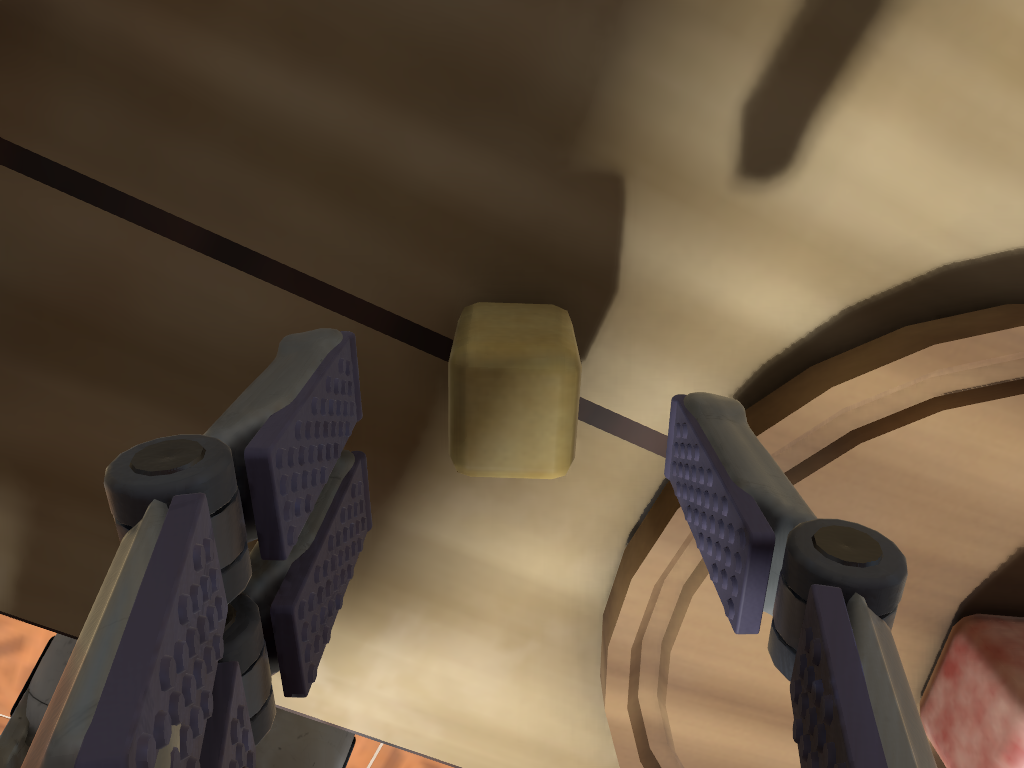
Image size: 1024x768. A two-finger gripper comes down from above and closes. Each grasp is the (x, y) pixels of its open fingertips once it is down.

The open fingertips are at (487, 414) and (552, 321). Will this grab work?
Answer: No

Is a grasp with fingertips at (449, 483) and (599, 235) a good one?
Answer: Yes

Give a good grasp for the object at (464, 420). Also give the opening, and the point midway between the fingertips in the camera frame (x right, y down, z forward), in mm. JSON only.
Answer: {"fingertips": [[412, 365], [612, 370]], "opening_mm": 53, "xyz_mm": [0, -4, 189]}

